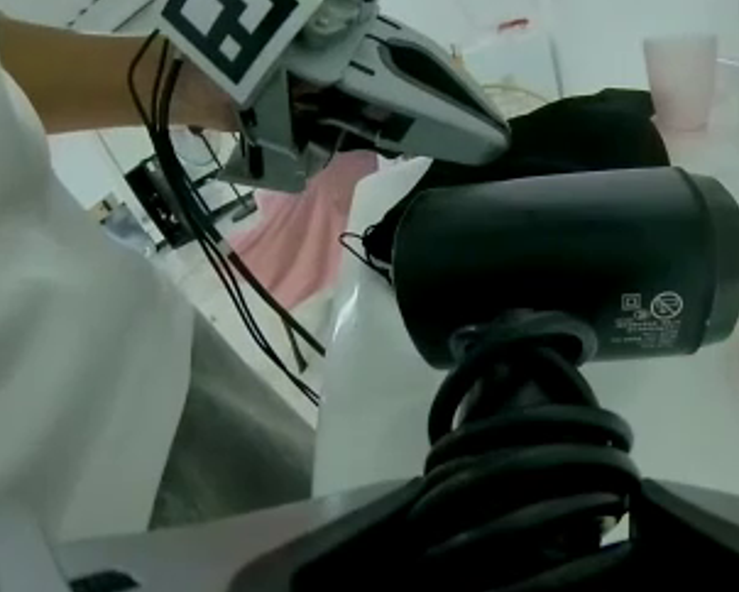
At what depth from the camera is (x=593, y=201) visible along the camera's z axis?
0.099 m

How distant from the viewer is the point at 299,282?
142.1cm

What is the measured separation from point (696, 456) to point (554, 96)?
122.1cm

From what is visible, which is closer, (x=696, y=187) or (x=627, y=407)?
(x=696, y=187)

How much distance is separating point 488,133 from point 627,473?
183 mm

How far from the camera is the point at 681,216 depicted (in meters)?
0.084

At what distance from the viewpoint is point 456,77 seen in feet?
0.675

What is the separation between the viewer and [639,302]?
92 mm

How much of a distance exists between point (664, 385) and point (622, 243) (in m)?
0.202

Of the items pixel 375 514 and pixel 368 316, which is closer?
pixel 375 514

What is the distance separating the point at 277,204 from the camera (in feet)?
4.117

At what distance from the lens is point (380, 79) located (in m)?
0.177

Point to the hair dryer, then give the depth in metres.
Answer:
[571, 258], 0.101 metres

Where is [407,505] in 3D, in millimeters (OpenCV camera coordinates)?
(7, 55, 92)

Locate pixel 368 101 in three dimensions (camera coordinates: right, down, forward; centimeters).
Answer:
(-0.5, -9.3, 17.5)

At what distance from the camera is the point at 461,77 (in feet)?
0.677

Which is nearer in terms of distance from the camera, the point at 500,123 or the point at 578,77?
the point at 500,123

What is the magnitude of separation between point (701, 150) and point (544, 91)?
3.220 feet
